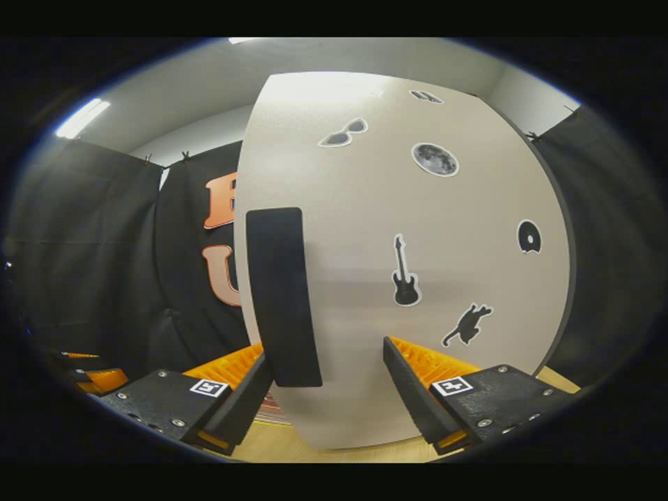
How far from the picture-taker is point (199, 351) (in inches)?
31.21

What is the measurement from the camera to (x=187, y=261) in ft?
2.548

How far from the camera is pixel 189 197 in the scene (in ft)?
2.529

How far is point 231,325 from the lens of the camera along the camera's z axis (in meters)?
0.857

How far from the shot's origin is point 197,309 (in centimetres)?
78.2

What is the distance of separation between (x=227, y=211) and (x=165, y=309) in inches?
24.94

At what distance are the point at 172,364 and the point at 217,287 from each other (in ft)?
2.225

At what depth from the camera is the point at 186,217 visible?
76.9cm

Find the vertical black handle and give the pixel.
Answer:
(284, 296)

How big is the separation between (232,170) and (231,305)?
72.6 centimetres

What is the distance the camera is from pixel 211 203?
2.688 feet

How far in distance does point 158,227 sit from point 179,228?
124mm

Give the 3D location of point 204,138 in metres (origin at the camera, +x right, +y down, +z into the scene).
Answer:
(-0.641, -0.669, 0.728)

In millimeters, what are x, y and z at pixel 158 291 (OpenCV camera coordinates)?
(-837, 199, 706)

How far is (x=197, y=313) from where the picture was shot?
2.564 feet
